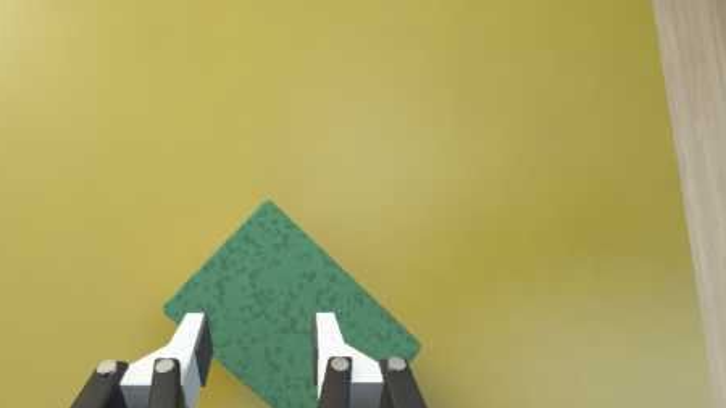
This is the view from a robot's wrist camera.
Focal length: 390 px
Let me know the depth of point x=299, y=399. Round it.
16 centimeters
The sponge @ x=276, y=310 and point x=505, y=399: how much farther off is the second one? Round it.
8 centimeters
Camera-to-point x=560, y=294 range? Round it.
27 centimeters
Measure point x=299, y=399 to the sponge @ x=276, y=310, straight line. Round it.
4 centimeters
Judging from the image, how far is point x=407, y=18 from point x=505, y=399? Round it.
24 centimeters
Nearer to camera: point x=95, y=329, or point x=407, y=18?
point x=95, y=329
